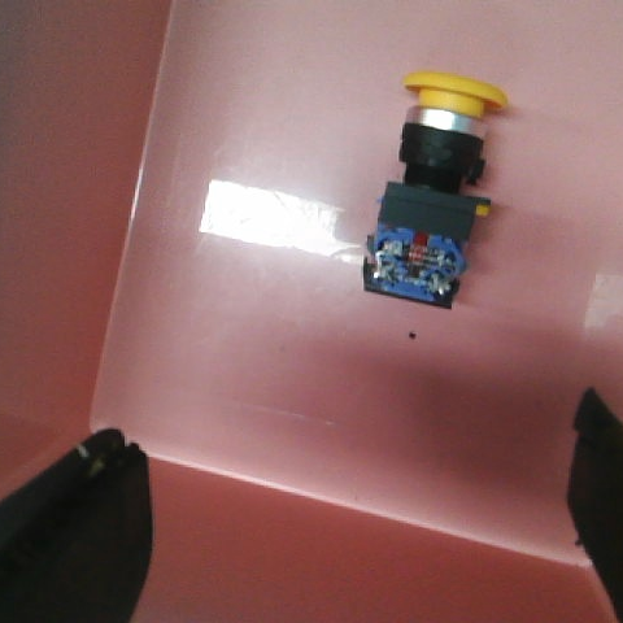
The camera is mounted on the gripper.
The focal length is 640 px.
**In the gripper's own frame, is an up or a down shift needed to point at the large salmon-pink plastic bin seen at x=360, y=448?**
down

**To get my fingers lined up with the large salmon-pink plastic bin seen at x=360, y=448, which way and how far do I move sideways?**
0.3 centimetres to the right

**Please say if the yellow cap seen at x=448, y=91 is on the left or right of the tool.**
right

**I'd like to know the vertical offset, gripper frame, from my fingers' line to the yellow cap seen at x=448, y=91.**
6.0 centimetres up

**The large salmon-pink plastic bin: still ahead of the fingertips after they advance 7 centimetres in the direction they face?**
yep

